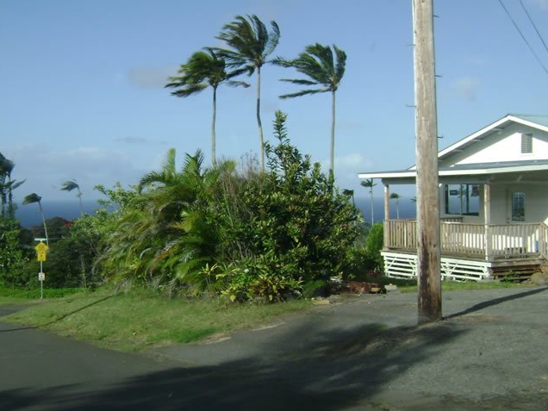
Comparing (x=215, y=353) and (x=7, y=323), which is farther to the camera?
(x=7, y=323)

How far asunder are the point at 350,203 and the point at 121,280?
6.90 meters

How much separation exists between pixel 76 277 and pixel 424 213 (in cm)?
3452

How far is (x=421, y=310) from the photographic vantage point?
10.9 metres

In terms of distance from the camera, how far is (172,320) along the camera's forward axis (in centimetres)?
1474

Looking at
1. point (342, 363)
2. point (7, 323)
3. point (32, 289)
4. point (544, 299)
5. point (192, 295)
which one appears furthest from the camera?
point (32, 289)

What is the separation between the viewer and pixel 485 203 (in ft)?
68.8

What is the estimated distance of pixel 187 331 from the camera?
1349 centimetres

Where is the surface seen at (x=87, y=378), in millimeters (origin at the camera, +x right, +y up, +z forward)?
(-2776, -2578, 10199)

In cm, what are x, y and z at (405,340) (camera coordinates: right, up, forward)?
(192, -198, 1017)

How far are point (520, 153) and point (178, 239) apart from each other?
13.1 meters

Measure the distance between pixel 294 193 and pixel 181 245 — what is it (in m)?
3.23

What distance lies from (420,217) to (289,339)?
309cm

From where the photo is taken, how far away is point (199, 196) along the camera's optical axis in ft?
54.4

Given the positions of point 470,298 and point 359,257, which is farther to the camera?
point 359,257

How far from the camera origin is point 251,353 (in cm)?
1133

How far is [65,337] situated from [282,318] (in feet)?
18.7

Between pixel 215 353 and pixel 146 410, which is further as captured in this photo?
pixel 215 353

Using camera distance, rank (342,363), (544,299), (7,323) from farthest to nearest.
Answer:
(7,323) > (544,299) > (342,363)

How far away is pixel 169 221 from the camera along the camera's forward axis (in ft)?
55.5

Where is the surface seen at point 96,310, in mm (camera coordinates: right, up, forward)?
(-4676, -2763, 18000)

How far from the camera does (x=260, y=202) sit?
1448cm

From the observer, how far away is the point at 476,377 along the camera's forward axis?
8.26 meters
